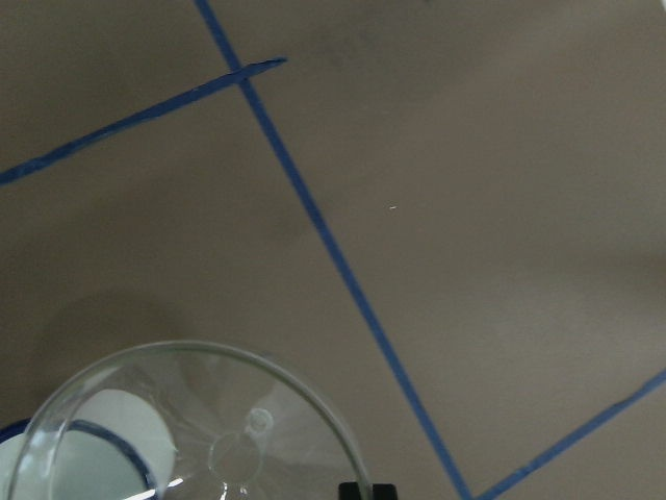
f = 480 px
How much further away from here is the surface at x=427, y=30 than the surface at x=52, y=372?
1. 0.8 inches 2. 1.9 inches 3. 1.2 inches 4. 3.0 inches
4.

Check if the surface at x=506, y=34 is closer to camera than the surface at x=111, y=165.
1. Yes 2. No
2.

